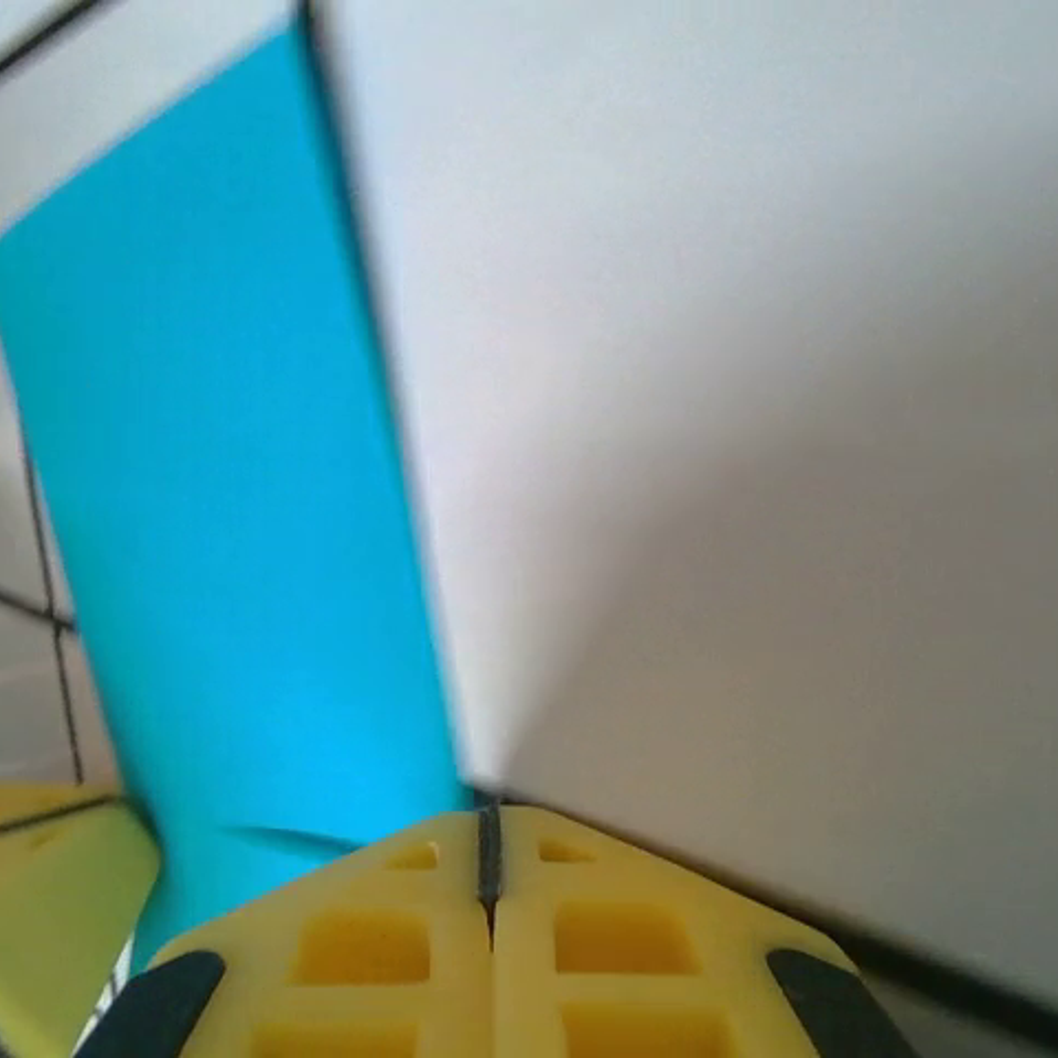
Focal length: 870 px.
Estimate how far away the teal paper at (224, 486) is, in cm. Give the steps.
True span ≈ 9.9 cm
Opposite edges: (138, 132), (310, 834)
Apparent span = √((310 - 138)² + (834 - 132)²) = 723 px
Depth = focal length × true span / apparent span = 870 × 9.9 / 723 = 11.9 cm
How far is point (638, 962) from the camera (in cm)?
7.3
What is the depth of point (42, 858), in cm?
14.4
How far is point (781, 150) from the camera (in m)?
0.062
